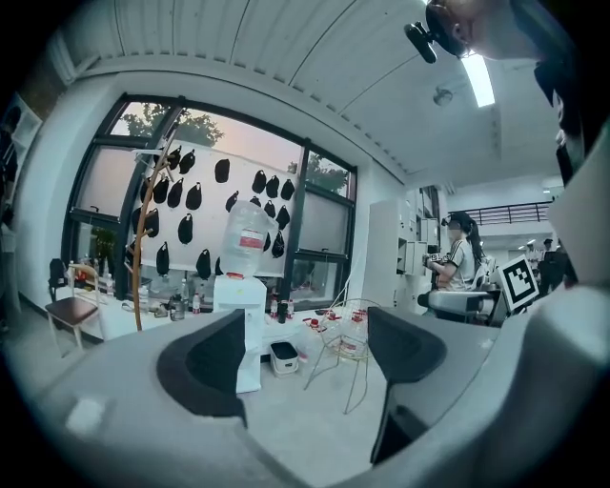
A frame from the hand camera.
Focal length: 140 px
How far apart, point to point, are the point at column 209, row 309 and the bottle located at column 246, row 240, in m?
0.93
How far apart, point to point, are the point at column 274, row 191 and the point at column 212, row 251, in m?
0.91
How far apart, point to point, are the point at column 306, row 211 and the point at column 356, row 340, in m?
1.53
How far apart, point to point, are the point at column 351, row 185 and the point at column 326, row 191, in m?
0.63
